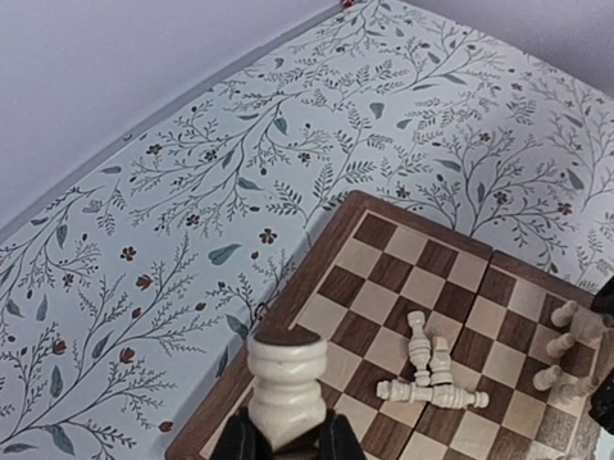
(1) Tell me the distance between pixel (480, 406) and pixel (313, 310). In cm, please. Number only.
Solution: 14.8
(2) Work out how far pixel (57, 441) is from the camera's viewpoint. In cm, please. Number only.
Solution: 30.3
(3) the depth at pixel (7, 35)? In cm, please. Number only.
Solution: 34.1
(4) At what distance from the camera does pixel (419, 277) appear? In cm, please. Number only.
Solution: 35.3
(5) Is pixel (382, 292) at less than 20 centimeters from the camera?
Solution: No
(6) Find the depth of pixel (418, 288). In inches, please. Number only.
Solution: 13.6
